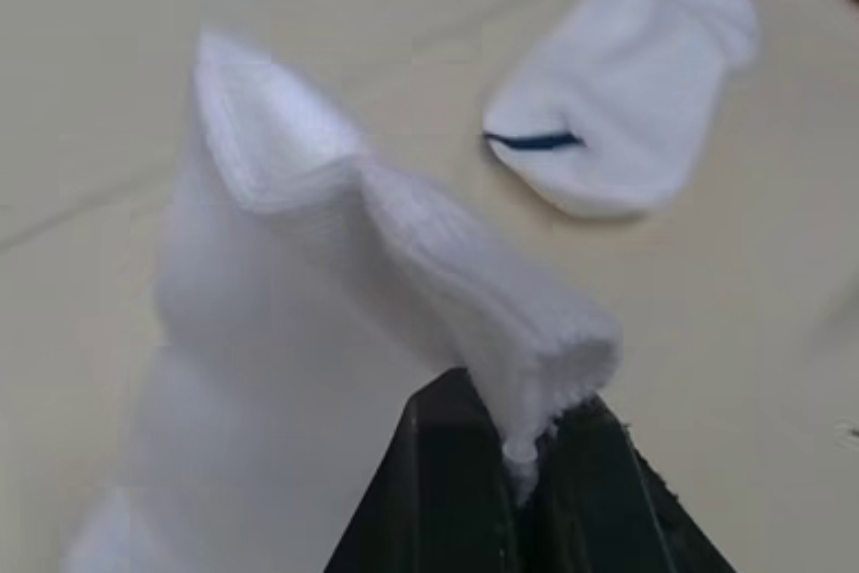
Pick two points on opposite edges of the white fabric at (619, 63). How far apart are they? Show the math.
Actual size ~ 7.9 cm
Edge pixels: (565, 20), (706, 133)
Size in the image = sqrt((706 - 565)**2 + (133 - 20)**2) = 181 px
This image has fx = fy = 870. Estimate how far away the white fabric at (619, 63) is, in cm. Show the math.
Distance = focal length * actual size / size in the image = 870 * 7.9 / 181 = 38.0 cm
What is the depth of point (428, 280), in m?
0.080
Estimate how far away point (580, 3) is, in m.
0.392
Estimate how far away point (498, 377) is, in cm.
7.7
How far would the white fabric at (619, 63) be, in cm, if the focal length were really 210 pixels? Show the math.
Distance = focal length * actual size / size in the image = 210 * 7.9 / 181 = 9.2 cm
